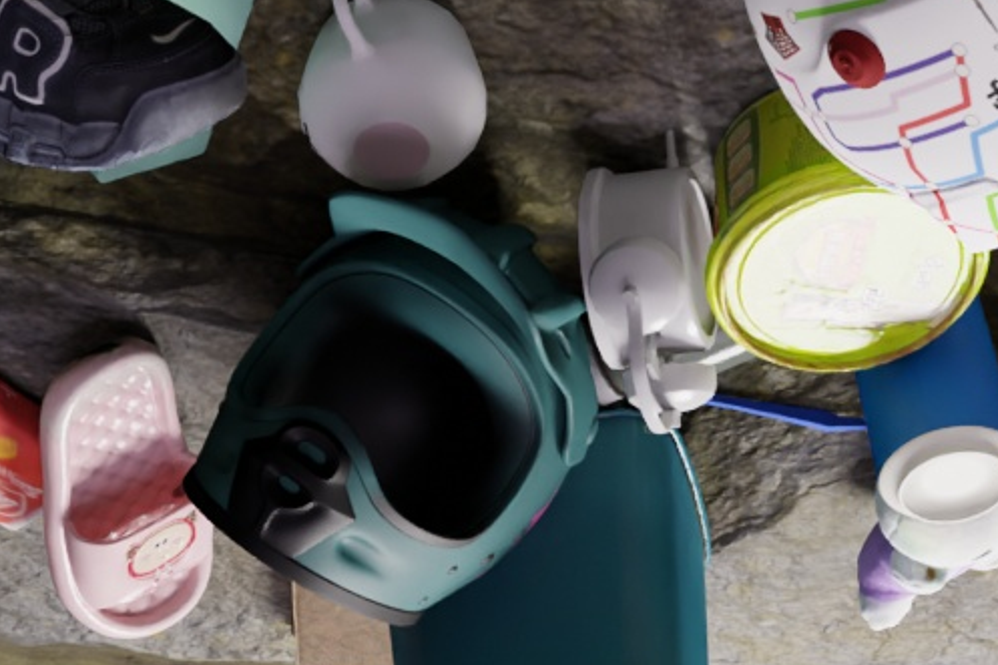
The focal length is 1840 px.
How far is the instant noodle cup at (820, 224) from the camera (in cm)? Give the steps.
Edge pixels: (716, 147), (948, 328)
Actual span across the line of sight ≈ 15.3 cm
Span in pixels = √((948 − 716)² + (328 − 147)²) = 294 px
Depth = focal length × actual span / span in pixels = 1840 × 15.3 / 294 = 95.8 cm
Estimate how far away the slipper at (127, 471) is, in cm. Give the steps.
Edge pixels: (81, 359), (157, 634)
Actual span across the line of sight ≈ 16.8 cm
Span in pixels = √((157 − 81)² + (634 − 359)²) = 285 px
Depth = focal length × actual span / span in pixels = 1840 × 16.8 / 285 = 108.5 cm
